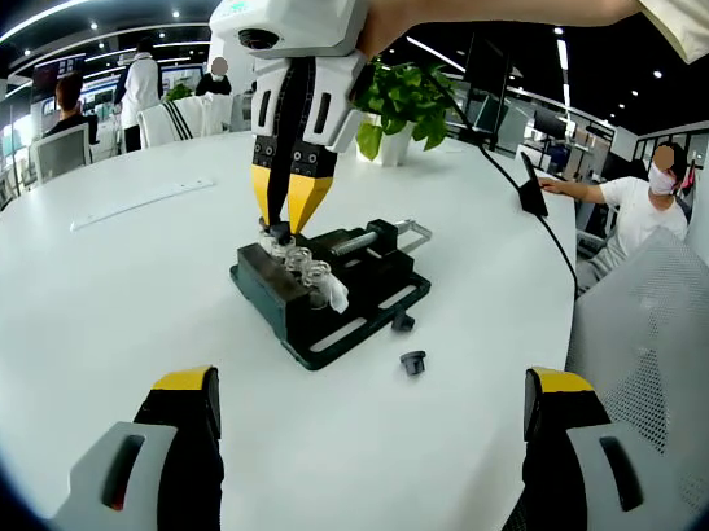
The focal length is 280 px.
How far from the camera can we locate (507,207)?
0.540 m

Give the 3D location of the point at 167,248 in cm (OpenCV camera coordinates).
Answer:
(-22.0, -1.8, 26.7)

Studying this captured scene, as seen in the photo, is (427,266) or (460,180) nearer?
(427,266)

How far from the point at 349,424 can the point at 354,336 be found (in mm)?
71

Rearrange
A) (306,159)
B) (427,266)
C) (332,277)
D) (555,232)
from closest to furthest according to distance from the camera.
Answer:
(306,159), (332,277), (427,266), (555,232)

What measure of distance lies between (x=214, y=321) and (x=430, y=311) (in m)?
0.187

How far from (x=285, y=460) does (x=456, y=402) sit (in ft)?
0.386

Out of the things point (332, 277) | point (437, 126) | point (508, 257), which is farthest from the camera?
point (437, 126)

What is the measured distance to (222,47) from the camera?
280.0 centimetres

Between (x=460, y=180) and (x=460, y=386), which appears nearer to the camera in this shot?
(x=460, y=386)

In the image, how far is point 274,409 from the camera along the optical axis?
14.7cm

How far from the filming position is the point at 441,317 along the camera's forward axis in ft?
0.764

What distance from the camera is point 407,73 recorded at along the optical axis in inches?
19.90

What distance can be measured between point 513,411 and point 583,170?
4993 mm

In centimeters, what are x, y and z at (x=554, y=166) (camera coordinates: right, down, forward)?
(319.6, -157.5, 331.7)

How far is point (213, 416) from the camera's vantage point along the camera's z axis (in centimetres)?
7.6

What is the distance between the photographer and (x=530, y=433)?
6.8cm

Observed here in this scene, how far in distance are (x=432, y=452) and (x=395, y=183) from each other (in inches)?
19.83

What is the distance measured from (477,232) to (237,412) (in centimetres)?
40.0

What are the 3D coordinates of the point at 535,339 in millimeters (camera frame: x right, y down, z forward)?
(174, 74, 216)

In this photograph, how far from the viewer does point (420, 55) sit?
3.915 metres

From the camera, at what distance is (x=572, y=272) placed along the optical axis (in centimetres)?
32.8
